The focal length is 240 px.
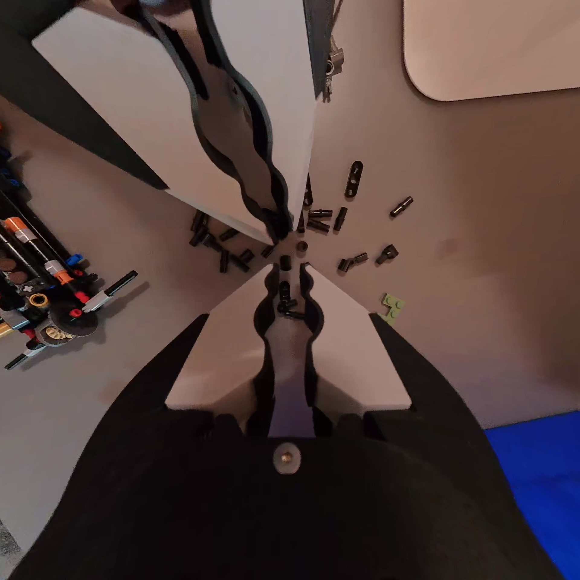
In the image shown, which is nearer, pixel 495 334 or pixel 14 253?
pixel 14 253

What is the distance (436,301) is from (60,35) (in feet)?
0.720

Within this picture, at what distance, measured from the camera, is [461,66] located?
15.3 cm

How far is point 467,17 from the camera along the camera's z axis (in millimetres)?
148

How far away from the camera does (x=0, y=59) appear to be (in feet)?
0.173

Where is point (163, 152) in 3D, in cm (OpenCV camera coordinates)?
(-4.0, -4.4, 7.7)

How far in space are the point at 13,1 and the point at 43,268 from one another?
151 millimetres

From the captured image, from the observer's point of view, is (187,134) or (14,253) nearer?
(187,134)

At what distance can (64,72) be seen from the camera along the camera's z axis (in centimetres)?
5.7

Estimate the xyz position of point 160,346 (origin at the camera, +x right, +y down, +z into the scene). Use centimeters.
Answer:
(-9.9, 4.4, 18.7)

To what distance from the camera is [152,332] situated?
7.28 inches

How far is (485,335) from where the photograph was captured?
0.630ft

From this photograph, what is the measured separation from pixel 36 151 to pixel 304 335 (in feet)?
0.717

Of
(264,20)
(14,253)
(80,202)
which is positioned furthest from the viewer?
(80,202)

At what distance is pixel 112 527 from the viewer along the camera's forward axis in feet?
0.133

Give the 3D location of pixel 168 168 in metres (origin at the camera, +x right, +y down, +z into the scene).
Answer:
(-0.040, -0.041, 0.081)

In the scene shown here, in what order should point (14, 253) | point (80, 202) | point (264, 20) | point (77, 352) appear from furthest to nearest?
point (77, 352), point (80, 202), point (14, 253), point (264, 20)

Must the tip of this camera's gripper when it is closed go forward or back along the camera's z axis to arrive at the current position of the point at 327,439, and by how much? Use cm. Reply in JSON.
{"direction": "back", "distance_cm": 10.0}

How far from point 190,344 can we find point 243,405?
0.027 m

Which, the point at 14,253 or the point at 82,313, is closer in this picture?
the point at 14,253

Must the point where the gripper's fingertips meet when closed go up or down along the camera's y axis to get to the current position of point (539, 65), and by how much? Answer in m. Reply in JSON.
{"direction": "up", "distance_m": 0.127}

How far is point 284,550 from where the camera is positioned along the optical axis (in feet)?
0.127

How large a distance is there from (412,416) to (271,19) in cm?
11.0

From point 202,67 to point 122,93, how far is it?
0.125 m

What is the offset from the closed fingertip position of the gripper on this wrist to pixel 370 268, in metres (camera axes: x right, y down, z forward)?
(0.059, -0.001, 0.028)

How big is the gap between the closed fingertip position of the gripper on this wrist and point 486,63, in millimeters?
177

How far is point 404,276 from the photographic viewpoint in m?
0.182
